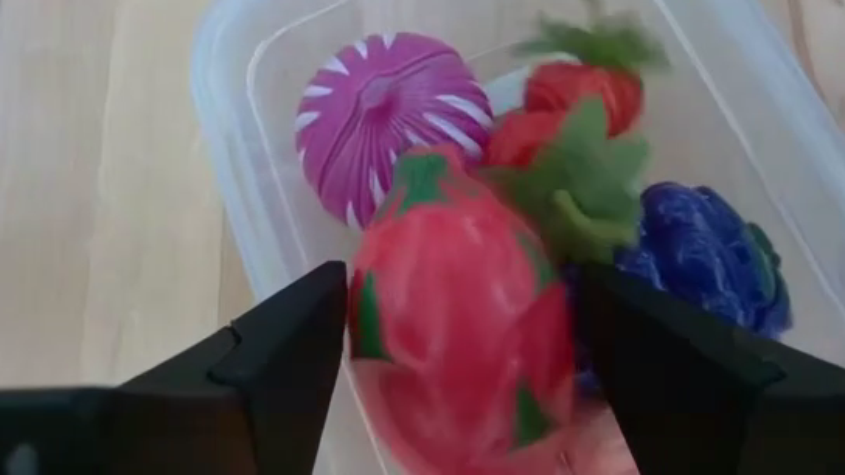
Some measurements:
Lateral offset direction of the pink-and-white striped ball near 392,112 relative to the TCP: left or right?
=> The side of the gripper that the pink-and-white striped ball near 392,112 is on is the left.
I need the distance between the fingertips and the purple fruit near 696,266.
=> The purple fruit near 696,266 lies roughly 4.9 cm from the fingertips.
How far forward of the tool tip is the pink-and-white striped ball near 392,112, along the tool axis?
=> In the gripper's forward direction, the gap from the tips to the pink-and-white striped ball near 392,112 measures 2.5 cm.
